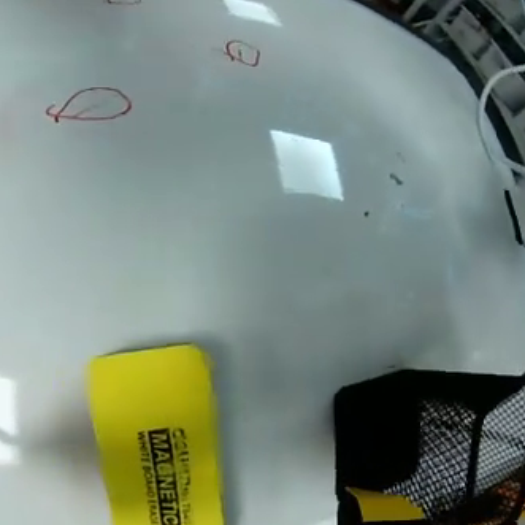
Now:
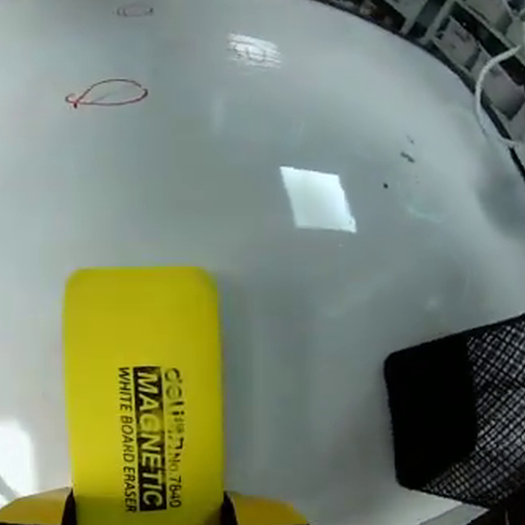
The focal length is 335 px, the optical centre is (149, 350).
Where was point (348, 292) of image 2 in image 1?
[313, 328]
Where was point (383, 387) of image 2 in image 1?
[332, 416]
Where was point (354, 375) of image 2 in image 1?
[309, 404]
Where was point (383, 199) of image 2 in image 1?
[364, 227]
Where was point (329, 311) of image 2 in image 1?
[292, 347]
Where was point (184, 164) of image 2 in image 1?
[166, 192]
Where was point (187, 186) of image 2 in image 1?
[168, 218]
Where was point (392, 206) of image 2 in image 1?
[372, 235]
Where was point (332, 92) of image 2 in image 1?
[328, 102]
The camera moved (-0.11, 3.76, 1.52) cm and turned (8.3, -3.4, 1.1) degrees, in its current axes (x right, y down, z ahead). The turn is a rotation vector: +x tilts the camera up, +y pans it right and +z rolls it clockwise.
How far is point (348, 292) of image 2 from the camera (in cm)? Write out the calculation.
Same point in image 1: (313, 328)
Lens distortion: too large to triangulate
Estimated depth ≈ 14.1 cm
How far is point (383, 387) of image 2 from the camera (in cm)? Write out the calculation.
Same point in image 1: (332, 416)
Lens distortion: too large to triangulate
Estimated depth ≈ 13.3 cm
